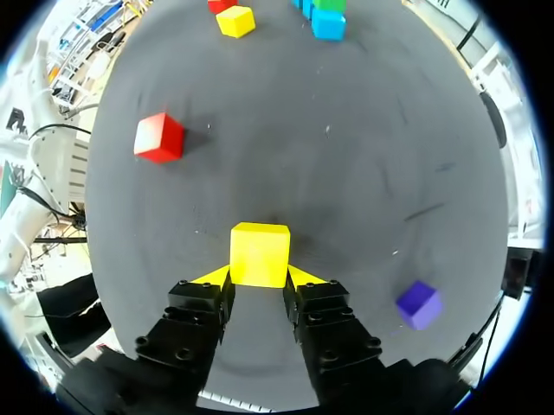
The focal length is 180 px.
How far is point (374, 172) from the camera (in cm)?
12.1
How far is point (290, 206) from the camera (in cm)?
12.7
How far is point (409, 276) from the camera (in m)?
0.111
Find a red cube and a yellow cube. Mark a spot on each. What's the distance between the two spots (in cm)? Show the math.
Red cube: pixel (160, 136), depth ≈ 11.1 cm
Yellow cube: pixel (260, 245), depth ≈ 9.2 cm
Offset across the image ≈ 10.2 cm
Depth offset = 11.1 - 9.2 = 1.9 cm
Distance = √(offset across the image² + depth offset²) = √(10.2² + 1.9²) = 10.4 cm
